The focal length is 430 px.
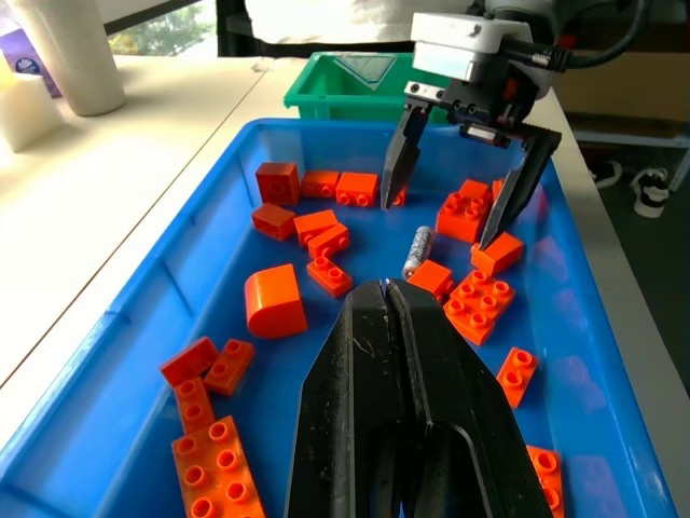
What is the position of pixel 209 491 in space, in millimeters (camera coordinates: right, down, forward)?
(-58, 100, 183)

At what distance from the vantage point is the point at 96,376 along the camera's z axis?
187 millimetres

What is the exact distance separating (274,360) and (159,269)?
3.18 inches

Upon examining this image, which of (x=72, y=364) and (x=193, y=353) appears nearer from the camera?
(x=72, y=364)

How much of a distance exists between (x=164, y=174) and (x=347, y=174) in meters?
0.19

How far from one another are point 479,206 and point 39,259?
340 millimetres

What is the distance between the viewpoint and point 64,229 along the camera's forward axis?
36.3cm

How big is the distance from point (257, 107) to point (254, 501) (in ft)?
1.53

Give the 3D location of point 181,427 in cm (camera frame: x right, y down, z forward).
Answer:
(-8.2, 8.5, 21.6)

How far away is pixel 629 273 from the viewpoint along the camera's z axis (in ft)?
0.91

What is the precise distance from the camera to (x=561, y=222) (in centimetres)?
23.2

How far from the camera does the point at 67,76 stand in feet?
1.66

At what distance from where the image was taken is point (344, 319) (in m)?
0.08

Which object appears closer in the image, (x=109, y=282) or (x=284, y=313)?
(x=284, y=313)

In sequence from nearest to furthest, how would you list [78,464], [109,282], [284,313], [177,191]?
[78,464] → [284,313] → [109,282] → [177,191]

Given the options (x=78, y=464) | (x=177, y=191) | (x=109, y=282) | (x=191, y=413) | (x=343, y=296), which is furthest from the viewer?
(x=177, y=191)

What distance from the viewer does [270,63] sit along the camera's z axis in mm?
668

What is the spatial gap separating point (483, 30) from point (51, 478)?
0.886 feet

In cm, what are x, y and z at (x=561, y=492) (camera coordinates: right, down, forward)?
(8.9, 9.4, 17.1)

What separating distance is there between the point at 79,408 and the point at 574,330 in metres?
0.22

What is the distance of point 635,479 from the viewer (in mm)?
134

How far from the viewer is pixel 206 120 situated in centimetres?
51.3

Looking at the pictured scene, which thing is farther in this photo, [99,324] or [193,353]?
[193,353]
